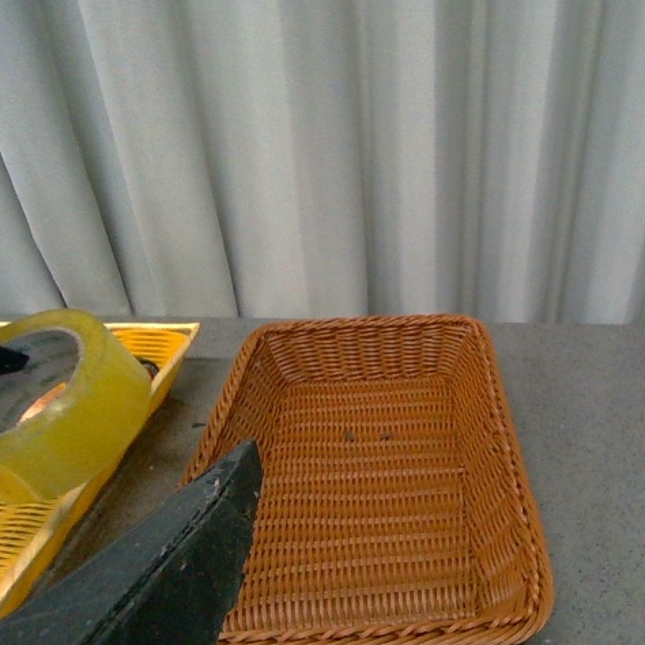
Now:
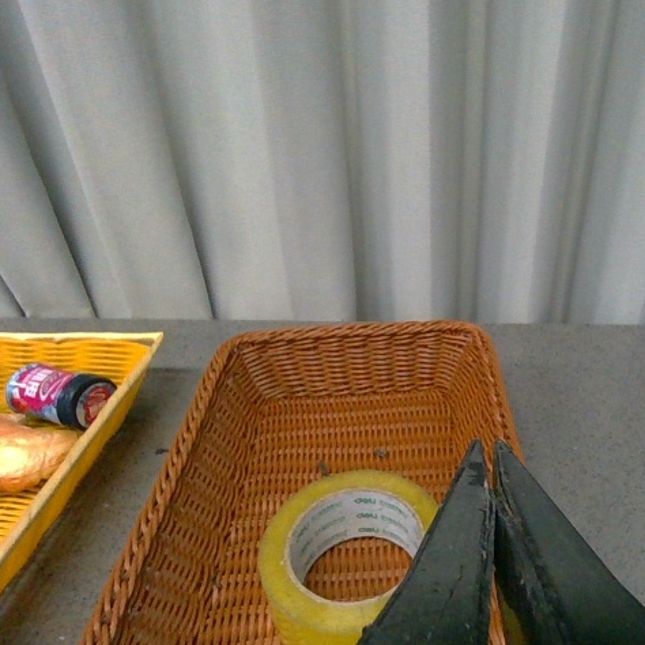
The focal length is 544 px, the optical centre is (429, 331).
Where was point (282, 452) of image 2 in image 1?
[303, 425]
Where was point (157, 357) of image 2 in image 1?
[192, 346]
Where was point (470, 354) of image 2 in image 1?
[468, 343]
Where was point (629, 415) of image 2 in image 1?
[611, 399]
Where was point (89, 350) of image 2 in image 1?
[133, 338]
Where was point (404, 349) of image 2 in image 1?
[411, 339]
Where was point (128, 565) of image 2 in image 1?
hidden
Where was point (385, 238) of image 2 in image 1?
[395, 244]
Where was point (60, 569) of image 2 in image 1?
[116, 516]
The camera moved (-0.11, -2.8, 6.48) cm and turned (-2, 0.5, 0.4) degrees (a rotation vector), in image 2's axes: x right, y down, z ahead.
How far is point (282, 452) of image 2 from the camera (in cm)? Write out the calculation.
Same point in image 1: (303, 425)
Lens distortion: small
With the camera's turn undone = (303, 425) rotated by (2, -0.5, -0.4) degrees = (299, 407)
Shift in y = 407 − 452 = -45 px
Pixels from centre = 407 − 331 = 76 px
Depth = (focal length × move down − pixels from centre × move ahead) / shift = (544 × (-2.8) − 76 × 6.48) / (-45) = (-1523.2 − 492.48) / (-45) = -2015.68 / (-45) = 44.8 cm
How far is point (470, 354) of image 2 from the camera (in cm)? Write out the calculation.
Same point in image 1: (468, 343)
Lens distortion: small
With the camera's turn undone = (468, 343) rotated by (2, -0.5, -0.4) degrees = (463, 324)
Shift in y = 324 − 354 = -30 px
Pixels from centre = 324 − 331 = -7 px
Depth = (focal length × move down − pixels from centre × move ahead) / shift = (544 × (-2.8) − (-7) × 6.48) / (-30) = (-1523.2 − (-45.36)) / (-30) = -1477.84 / (-30) = 49.3 cm
